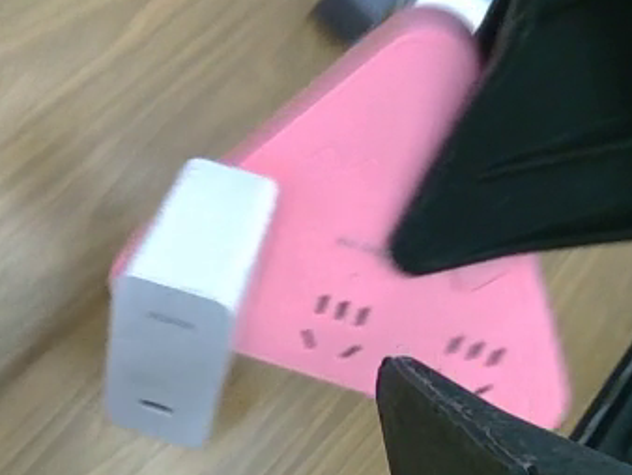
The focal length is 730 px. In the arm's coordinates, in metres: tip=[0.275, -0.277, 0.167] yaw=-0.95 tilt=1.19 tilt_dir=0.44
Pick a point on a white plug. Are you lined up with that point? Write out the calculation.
White plug: pixel (178, 292)
Where the gripper would land if lowered vertically: (107, 396)
Offset right in the image ≈ 0.003 m
Offset up in the image ≈ 0.018 m
Image right, in the arm's axes = (cos(yaw), sin(yaw)) = (cos(-0.95), sin(-0.95)) = (0.582, -0.813)
Image up, in the arm's axes = (-sin(yaw), cos(yaw)) = (0.813, 0.582)
Move = offset right * image right + offset up * image up = 0.003 * (0.582, -0.813) + 0.018 * (0.813, 0.582) = (0.016, 0.008) m
New position = tip + move = (0.275, -0.277) + (0.016, 0.008) = (0.291, -0.269) m
Length of the move = sqrt(0.016^2 + 0.008^2) = 0.018 m
Lined up (within 0.02 m)? 0.018 < 0.02, so yes
